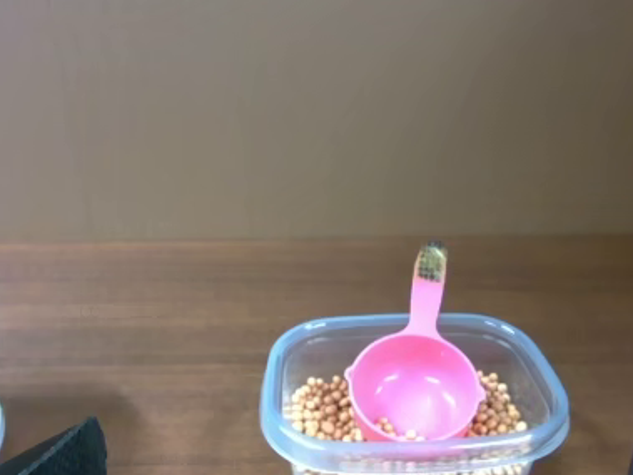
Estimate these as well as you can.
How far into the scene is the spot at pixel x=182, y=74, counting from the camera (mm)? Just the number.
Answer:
566
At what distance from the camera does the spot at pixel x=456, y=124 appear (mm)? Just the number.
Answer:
591
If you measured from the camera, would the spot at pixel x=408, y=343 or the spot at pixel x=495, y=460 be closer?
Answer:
spot at pixel x=495, y=460
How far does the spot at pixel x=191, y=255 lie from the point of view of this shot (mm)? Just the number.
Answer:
601
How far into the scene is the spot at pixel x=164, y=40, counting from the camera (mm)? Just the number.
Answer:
553
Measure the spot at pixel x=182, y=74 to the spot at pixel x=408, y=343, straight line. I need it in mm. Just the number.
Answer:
382
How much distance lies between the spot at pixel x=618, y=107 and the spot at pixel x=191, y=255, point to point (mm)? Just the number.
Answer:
504
